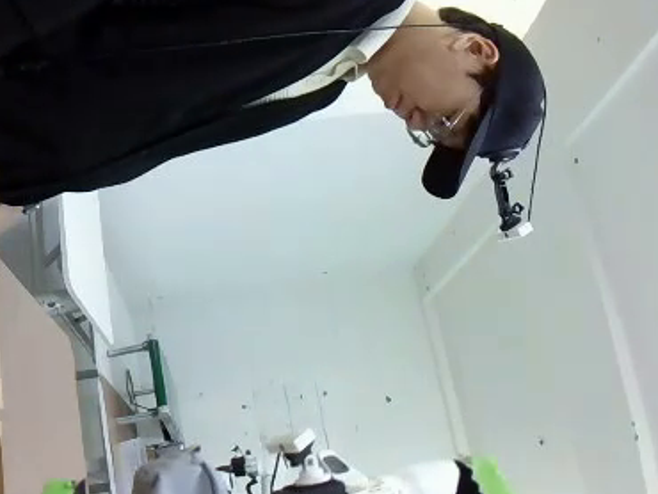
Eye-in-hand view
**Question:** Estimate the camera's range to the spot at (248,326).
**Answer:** 399.0 centimeters

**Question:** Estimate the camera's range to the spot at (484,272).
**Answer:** 373.2 centimeters

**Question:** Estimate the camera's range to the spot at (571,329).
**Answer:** 293.4 centimeters

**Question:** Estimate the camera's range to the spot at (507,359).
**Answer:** 347.8 centimeters

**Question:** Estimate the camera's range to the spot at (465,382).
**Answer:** 394.7 centimeters

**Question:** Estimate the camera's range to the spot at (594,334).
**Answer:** 275.6 centimeters

